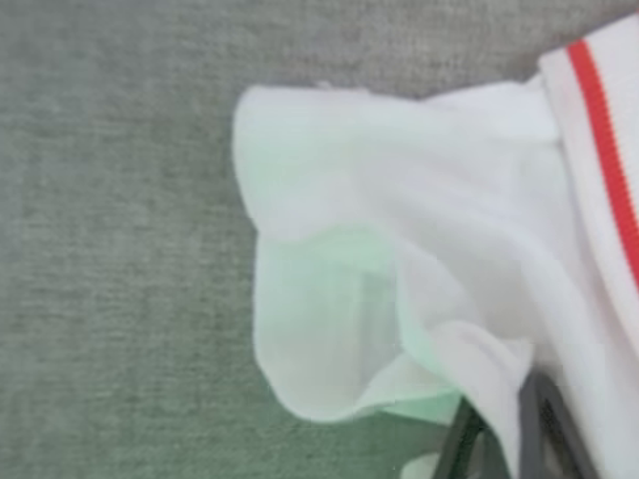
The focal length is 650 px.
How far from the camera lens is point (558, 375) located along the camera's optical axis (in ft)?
0.273

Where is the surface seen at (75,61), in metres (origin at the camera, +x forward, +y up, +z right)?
(0.117, 0.027, -0.036)

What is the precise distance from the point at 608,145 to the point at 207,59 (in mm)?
64

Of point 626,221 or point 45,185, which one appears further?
point 45,185

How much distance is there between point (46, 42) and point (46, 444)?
6.2 cm

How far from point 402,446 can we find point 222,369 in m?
0.031

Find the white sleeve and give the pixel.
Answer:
(416,261)

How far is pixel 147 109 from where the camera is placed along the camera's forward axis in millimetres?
114

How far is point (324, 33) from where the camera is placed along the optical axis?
11.1 centimetres

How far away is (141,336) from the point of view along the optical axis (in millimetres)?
111

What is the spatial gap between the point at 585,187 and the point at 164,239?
0.066m

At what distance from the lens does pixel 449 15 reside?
0.356ft

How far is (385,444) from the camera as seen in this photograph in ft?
0.337

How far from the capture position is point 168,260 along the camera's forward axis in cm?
11.1

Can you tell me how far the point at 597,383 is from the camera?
8.2 cm

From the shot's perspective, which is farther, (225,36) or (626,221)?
(225,36)

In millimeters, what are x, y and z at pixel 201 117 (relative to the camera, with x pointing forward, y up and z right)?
(113, 19, -17)

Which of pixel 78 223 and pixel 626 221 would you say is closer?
pixel 626 221
